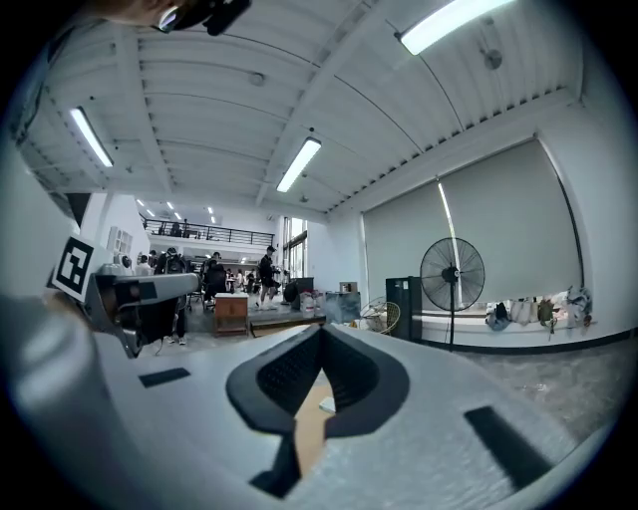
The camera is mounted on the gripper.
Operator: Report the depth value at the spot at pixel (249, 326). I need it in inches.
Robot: 105.0 in
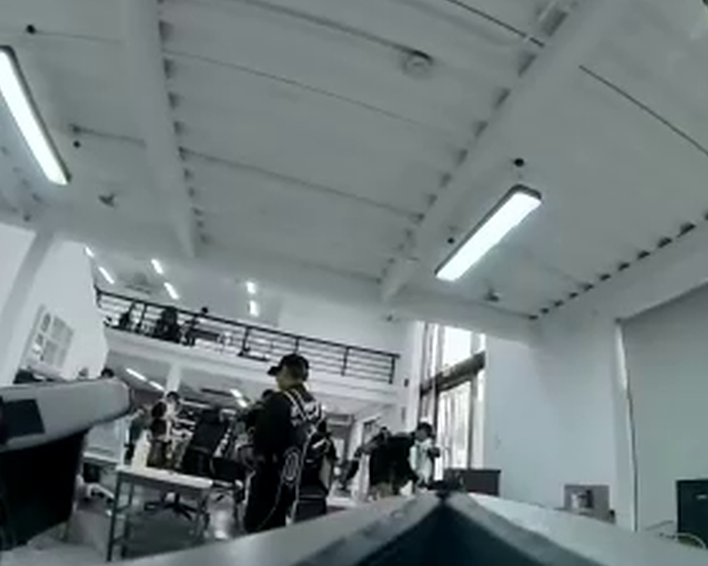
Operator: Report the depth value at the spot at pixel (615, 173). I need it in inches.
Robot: 78.8 in
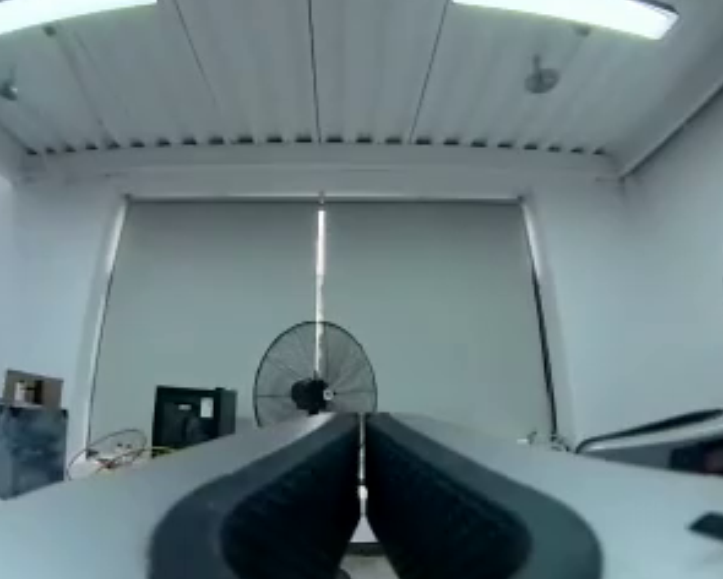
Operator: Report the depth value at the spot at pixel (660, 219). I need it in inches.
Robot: 101.4 in
